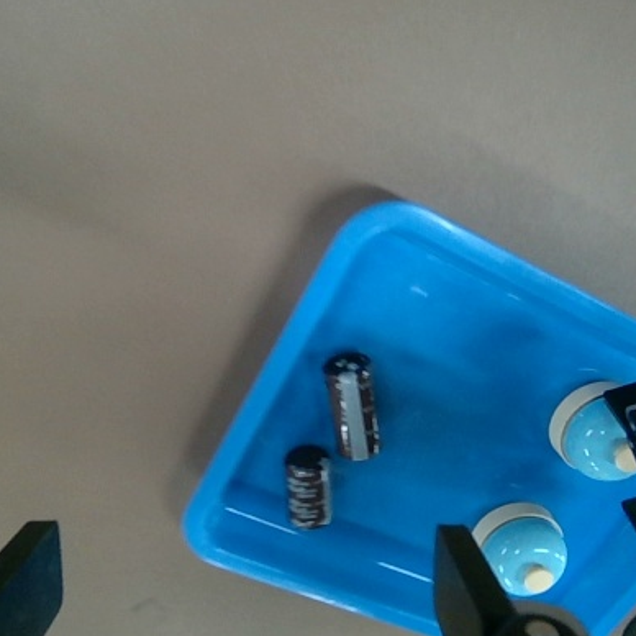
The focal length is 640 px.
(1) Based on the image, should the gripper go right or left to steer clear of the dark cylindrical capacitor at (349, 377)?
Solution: left
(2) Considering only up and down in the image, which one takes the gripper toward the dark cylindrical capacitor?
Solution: up
